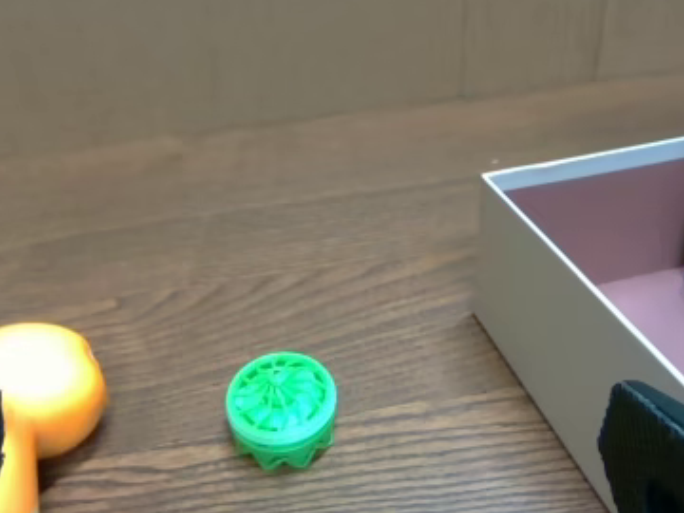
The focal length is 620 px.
Relative to the hand, does the green cap fall on the left or right? left
Which is closest to the gripper fingers — the box at pixel (593, 314) or the orange toy at pixel (35, 354)? box
how far forward must the claw go to be level with the green cap
Report lengths in centimetres. Number only. 14.2
